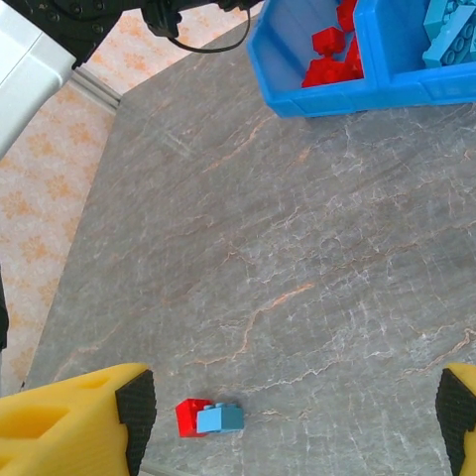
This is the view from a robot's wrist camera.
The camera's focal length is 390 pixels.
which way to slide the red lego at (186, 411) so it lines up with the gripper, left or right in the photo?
right

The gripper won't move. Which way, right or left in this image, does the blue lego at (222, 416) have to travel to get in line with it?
right

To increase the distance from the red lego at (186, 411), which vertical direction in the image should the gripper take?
up

